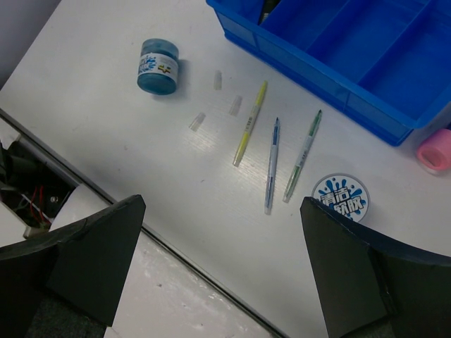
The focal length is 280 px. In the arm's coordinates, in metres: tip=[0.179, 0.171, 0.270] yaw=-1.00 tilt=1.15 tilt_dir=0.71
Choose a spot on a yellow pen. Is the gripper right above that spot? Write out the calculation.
Yellow pen: at (256, 109)
Spot straight below the gripper: (282, 225)
Gap right in the picture ≈ -0.033 m
Gap up in the picture ≈ 0.177 m
Picture right, in the arm's axes = (cos(yaw), sin(yaw)) = (cos(-1.00), sin(-1.00)) = (0.540, -0.841)
Picture up, in the arm's axes = (-sin(yaw), cos(yaw)) = (0.841, 0.540)
Move = gap right · picture right + gap up · picture up = -0.033 · (0.540, -0.841) + 0.177 · (0.841, 0.540) = (0.131, 0.123) m
Goal = tip + move = (0.179, 0.171) + (0.131, 0.123) = (0.310, 0.294) m
Length of the move = √(0.131² + 0.123²) = 0.180 m
Lined up (within 0.02 m)? 0.180 ≥ 0.02, so no
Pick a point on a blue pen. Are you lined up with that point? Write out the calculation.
Blue pen: at (275, 144)
Spot straight below the gripper: (282, 225)
Gap right in the picture ≈ -0.006 m
Gap up in the picture ≈ 0.118 m
Picture right, in the arm's axes = (cos(yaw), sin(yaw)) = (cos(-1.00), sin(-1.00)) = (0.540, -0.841)
Picture up, in the arm's axes = (-sin(yaw), cos(yaw)) = (0.841, 0.540)
Move = gap right · picture right + gap up · picture up = -0.006 · (0.540, -0.841) + 0.118 · (0.841, 0.540) = (0.096, 0.069) m
Goal = tip + move = (0.179, 0.171) + (0.096, 0.069) = (0.275, 0.240) m
Length of the move = √(0.096² + 0.069²) = 0.118 m
Lined up (within 0.02 m)? 0.118 ≥ 0.02, so no
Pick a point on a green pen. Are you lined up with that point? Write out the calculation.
Green pen: at (313, 128)
Spot straight below the gripper: (282, 225)
Gap right in the picture ≈ 0.051 m
Gap up in the picture ≈ 0.136 m
Picture right, in the arm's axes = (cos(yaw), sin(yaw)) = (cos(-1.00), sin(-1.00)) = (0.540, -0.841)
Picture up, in the arm's axes = (-sin(yaw), cos(yaw)) = (0.841, 0.540)
Move = gap right · picture right + gap up · picture up = 0.051 · (0.540, -0.841) + 0.136 · (0.841, 0.540) = (0.142, 0.031) m
Goal = tip + move = (0.179, 0.171) + (0.142, 0.031) = (0.321, 0.202) m
Length of the move = √(0.142² + 0.031²) = 0.145 m
Lined up (within 0.02 m)? 0.145 ≥ 0.02, so no
